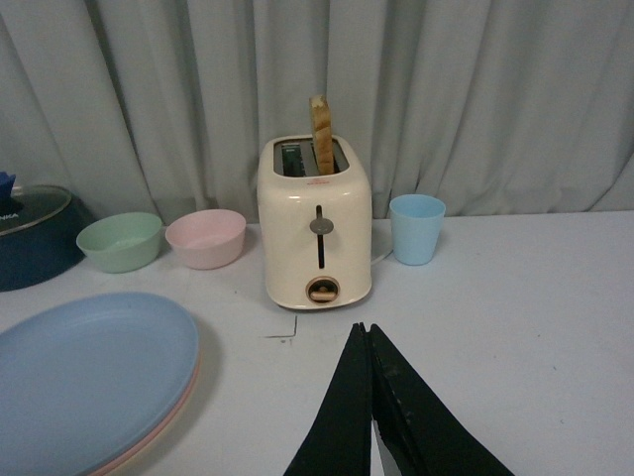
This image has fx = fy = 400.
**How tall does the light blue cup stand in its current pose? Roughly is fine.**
3 inches

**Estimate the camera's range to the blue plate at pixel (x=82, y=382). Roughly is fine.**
16 inches

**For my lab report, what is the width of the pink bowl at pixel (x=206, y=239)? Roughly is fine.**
5 inches

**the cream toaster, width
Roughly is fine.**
5 inches

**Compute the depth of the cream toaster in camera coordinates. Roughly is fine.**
15 inches

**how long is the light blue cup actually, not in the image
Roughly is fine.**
4 inches

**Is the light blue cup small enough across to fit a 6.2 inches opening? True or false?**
True

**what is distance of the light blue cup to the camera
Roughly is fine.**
21 inches

